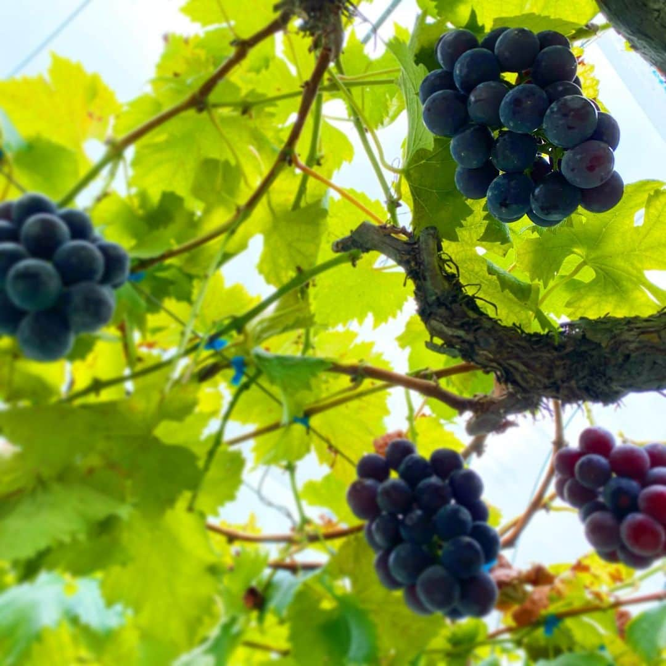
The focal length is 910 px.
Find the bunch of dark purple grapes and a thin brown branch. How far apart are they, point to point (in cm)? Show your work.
Bunch of dark purple grapes: pixel (521, 126), depth ≈ 45.8 cm
Thin brown branch: pixel (267, 177), depth ≈ 60.2 cm
Offset in the image plane ≈ 13.7 cm
Depth offset = 60.2 - 45.8 = 14.4 cm
Distance = √(offset in the image plane² + depth offset²) = √(13.7² + 14.4²) = 19.9 cm
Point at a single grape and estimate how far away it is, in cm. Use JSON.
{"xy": [569, 121], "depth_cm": 45.0}
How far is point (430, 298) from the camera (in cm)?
53.6
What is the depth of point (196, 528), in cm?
55.6
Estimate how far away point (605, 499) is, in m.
0.642
